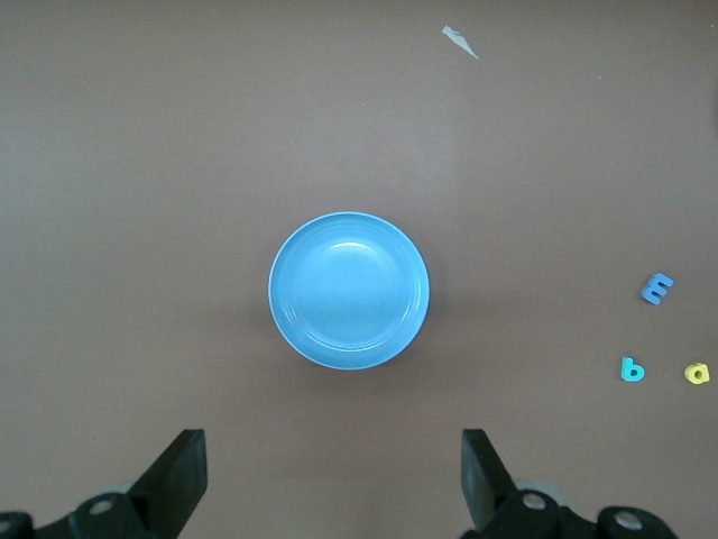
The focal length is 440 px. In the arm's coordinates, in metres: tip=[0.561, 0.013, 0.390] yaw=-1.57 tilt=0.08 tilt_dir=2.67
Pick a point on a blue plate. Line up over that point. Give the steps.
Blue plate: at (348, 277)
Spot straight below the gripper: (365, 274)
Error right in the image ≈ -0.022 m
Error up in the image ≈ -0.005 m
Image right, in the arm's axes = (cos(yaw), sin(yaw)) = (cos(-1.57), sin(-1.57)) = (0.001, -1.000)
Image up, in the arm's axes = (-sin(yaw), cos(yaw)) = (1.000, 0.001)
Move = error right × image right + error up × image up = -0.022 × (0.001, -1.000) + (-0.005) × (1.000, 0.001) = (-0.005, 0.022) m
Target = tip + move = (0.561, 0.013) + (-0.005, 0.022) = (0.556, 0.035) m
Distance to move = √((-0.005)² + 0.022²) = 0.023 m
Already lined up (within 0.02 m)? 0.023 ≥ 0.02, so no
